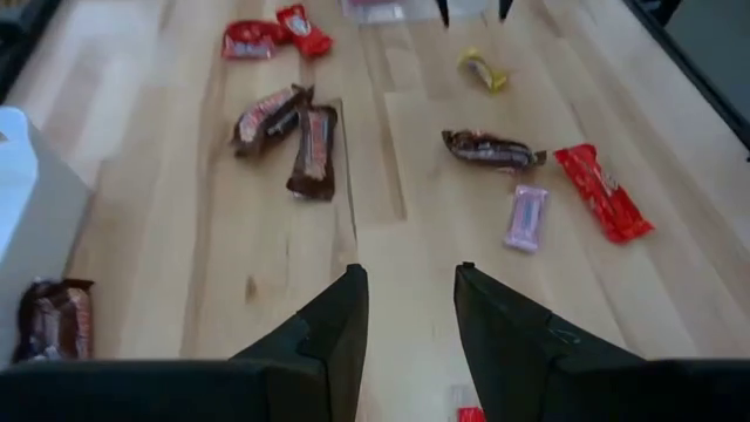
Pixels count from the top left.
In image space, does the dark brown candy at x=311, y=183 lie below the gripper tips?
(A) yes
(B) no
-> (B) no
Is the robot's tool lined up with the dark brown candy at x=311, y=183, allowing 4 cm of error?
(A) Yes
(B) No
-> (B) No
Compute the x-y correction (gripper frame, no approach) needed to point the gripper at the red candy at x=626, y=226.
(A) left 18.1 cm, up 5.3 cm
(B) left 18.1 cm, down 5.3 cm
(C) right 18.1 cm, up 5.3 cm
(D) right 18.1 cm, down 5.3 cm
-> (D) right 18.1 cm, down 5.3 cm
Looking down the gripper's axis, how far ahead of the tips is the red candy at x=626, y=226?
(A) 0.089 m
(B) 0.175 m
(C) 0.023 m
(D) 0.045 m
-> (B) 0.175 m
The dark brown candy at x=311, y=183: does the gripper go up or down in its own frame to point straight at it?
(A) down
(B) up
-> (A) down
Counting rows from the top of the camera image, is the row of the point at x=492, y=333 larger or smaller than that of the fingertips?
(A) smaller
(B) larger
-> (B) larger
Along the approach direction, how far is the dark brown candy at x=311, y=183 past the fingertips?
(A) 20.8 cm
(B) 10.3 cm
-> (A) 20.8 cm
